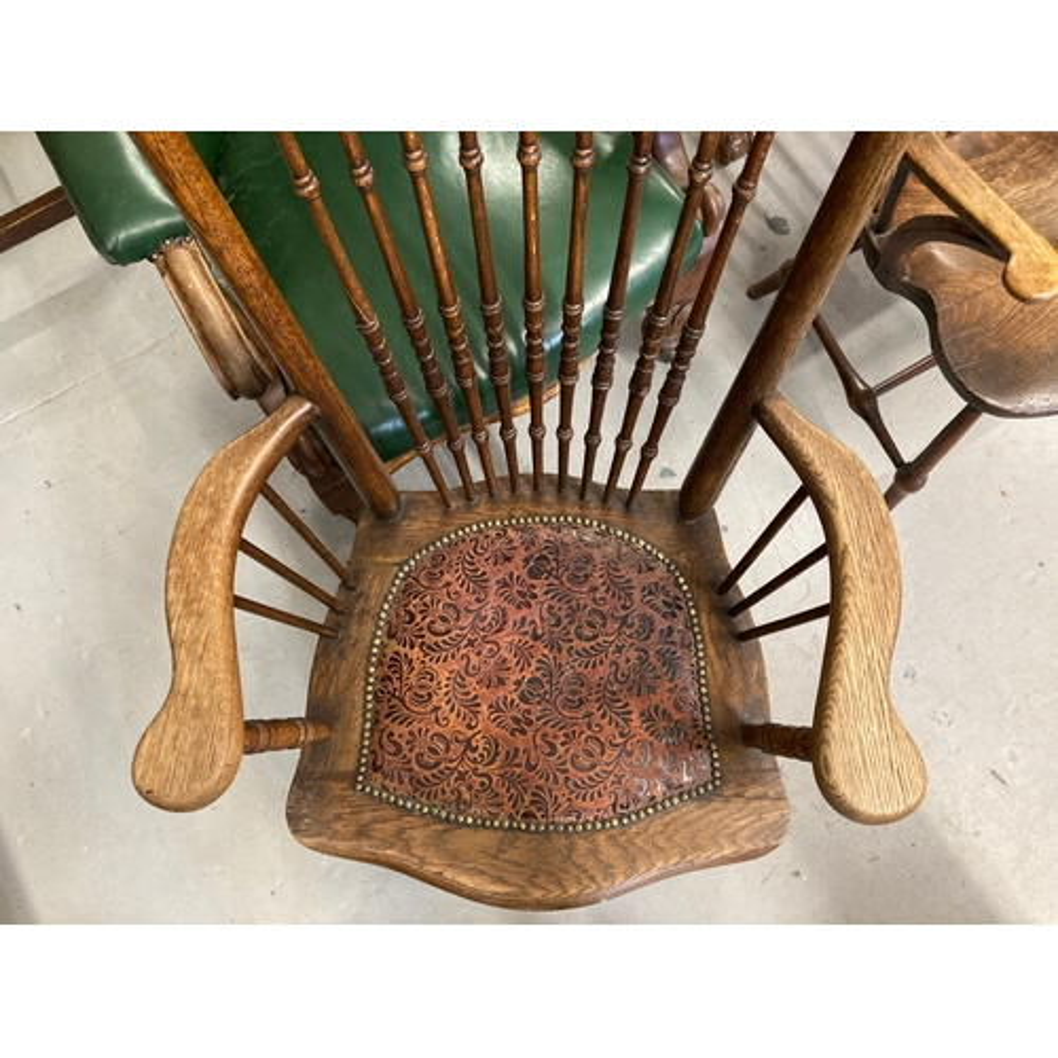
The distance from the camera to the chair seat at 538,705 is 1.14 metres.
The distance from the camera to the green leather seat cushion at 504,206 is 1.28 metres.
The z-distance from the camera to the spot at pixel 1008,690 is 1.64 metres.
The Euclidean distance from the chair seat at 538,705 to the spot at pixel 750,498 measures 0.71 metres.
